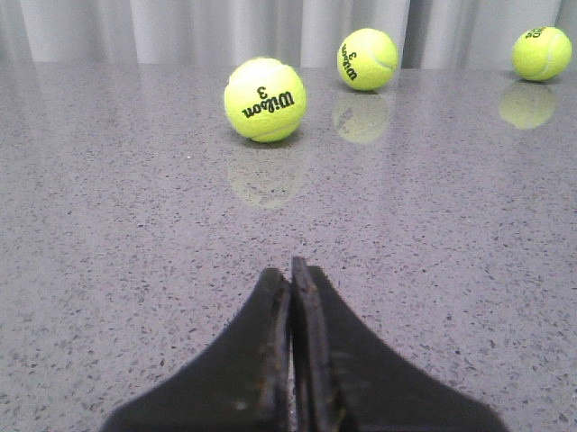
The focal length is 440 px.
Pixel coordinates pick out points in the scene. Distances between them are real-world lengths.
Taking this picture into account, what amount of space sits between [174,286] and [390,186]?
16.7 cm

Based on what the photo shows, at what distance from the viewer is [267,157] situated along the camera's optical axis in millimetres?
353

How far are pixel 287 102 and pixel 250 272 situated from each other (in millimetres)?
166

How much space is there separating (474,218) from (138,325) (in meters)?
0.203

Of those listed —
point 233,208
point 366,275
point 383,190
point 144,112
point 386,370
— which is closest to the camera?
point 386,370

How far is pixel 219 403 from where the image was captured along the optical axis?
0.062 m

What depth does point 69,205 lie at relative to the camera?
0.281 m

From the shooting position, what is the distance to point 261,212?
0.909ft

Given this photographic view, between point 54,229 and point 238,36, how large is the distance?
0.437 m

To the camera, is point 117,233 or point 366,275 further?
point 117,233

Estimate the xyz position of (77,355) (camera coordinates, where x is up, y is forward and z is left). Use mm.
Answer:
(-64, 179, 85)

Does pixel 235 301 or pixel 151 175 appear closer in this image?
pixel 235 301

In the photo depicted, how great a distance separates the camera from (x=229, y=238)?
25.2cm

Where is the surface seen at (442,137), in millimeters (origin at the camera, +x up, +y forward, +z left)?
(53, 397, -137)

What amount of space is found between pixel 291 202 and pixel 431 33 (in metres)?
0.455

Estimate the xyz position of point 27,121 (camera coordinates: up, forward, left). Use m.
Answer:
(0.069, 0.413, 0.242)

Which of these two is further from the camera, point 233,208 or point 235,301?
point 233,208

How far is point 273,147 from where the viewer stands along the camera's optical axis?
370 millimetres

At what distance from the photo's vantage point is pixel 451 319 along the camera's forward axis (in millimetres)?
199

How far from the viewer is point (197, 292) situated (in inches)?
8.36

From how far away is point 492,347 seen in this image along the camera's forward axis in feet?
0.608

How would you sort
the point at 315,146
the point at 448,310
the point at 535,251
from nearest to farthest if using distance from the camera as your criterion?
the point at 448,310 < the point at 535,251 < the point at 315,146

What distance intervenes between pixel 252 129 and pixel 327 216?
0.381ft
